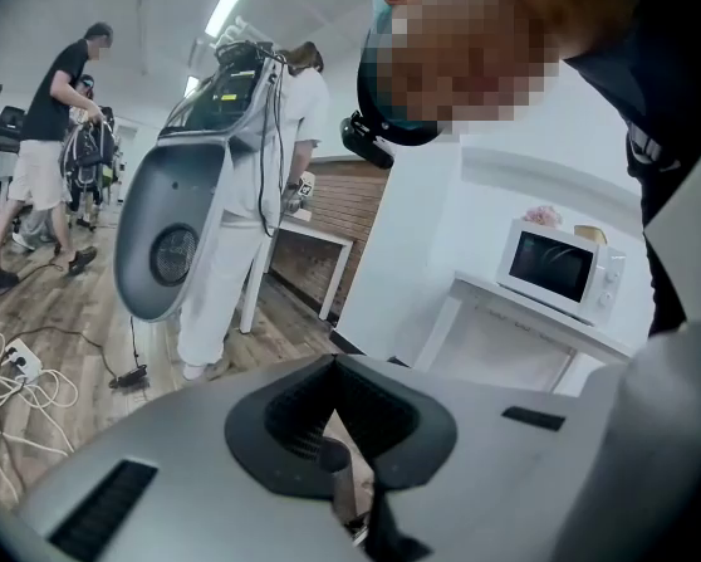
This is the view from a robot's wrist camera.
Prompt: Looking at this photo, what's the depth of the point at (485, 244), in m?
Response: 0.962 meters

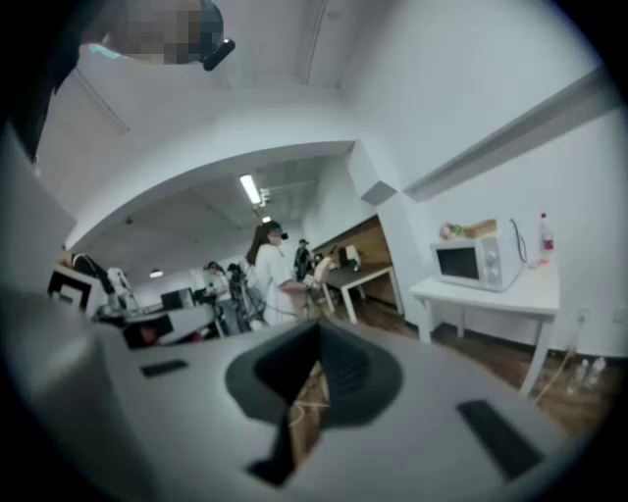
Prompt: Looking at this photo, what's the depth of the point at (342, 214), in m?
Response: 2.580 meters

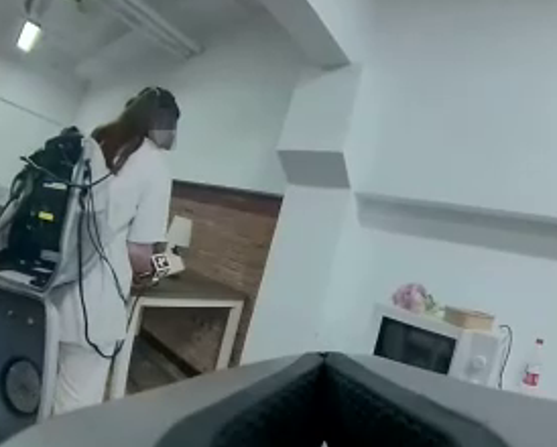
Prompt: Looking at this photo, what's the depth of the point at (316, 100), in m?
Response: 1.542 meters

